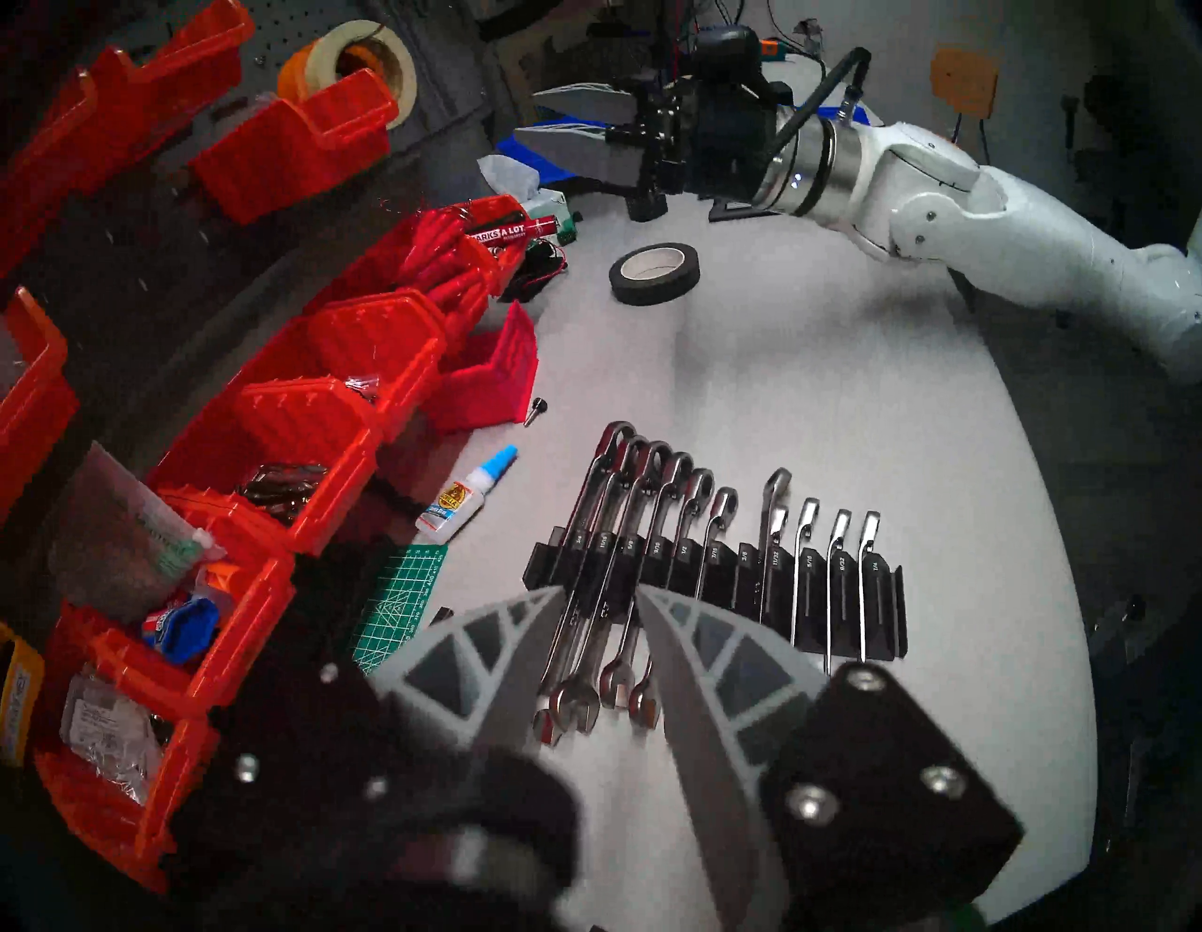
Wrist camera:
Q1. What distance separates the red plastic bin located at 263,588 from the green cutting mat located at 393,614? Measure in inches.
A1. That's roughly 4.7 inches.

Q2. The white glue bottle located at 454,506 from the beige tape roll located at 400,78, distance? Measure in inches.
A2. Close to 17.2 inches.

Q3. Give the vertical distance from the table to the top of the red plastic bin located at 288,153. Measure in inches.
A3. Its top is 12.2 inches up.

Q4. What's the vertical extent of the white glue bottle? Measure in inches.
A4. I'd say 0.9 inches.

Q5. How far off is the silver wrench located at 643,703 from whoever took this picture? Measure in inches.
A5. Roughly 9.2 inches.

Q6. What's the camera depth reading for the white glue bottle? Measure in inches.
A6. The camera is 14.6 inches from the white glue bottle.

